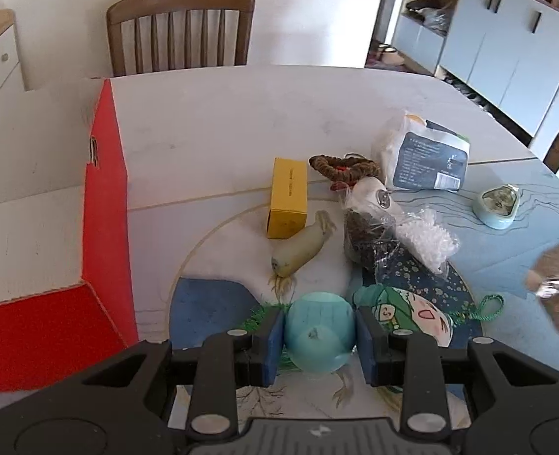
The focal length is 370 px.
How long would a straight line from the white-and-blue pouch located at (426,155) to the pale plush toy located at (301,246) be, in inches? Roughly 7 in.
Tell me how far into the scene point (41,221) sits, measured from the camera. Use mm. 294 mm, roughly.
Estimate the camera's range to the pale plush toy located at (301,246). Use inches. It's 11 in away.
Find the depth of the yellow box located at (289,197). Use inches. It's 12 in away.
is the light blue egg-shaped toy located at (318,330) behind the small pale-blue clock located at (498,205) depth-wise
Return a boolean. False
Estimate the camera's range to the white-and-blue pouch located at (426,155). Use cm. Approximately 36 cm.
